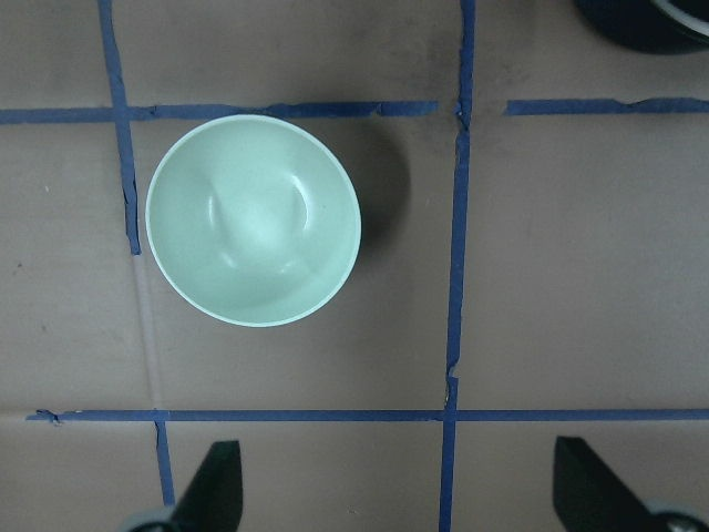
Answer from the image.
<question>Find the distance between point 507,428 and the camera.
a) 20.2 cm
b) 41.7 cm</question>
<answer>b</answer>
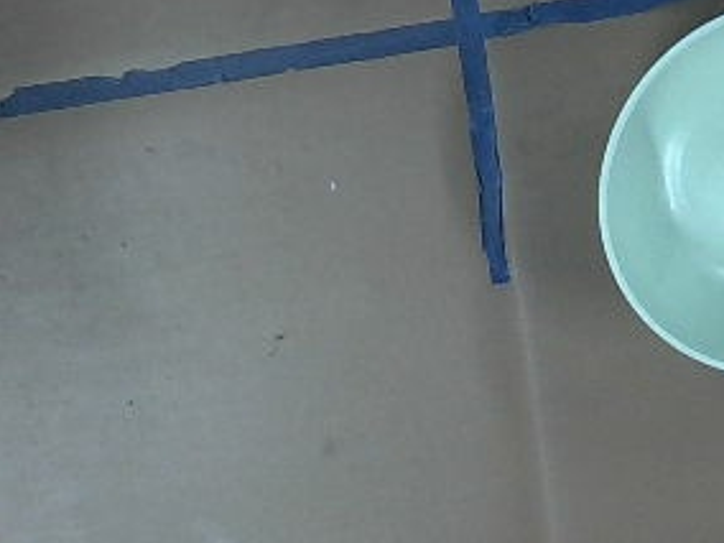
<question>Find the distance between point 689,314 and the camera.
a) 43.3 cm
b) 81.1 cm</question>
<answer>a</answer>
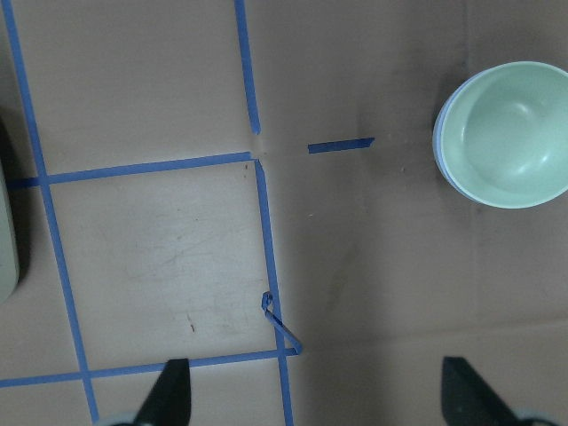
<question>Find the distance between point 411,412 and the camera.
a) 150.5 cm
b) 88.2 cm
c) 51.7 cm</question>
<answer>c</answer>
